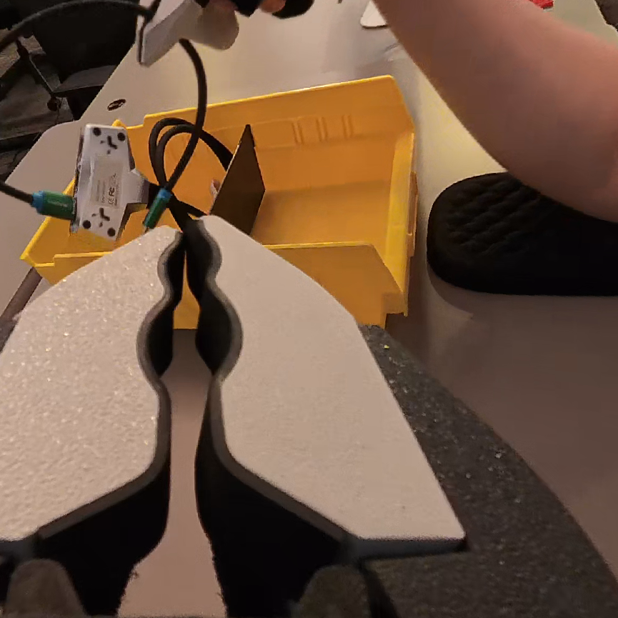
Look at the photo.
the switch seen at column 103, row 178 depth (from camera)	36.8 centimetres
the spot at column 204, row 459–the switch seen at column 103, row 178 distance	33.0 centimetres
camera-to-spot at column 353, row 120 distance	53.7 centimetres
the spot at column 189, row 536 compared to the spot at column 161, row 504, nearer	the spot at column 161, row 504
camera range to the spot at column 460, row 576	6.7 centimetres
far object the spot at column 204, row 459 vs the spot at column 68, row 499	the spot at column 204, row 459
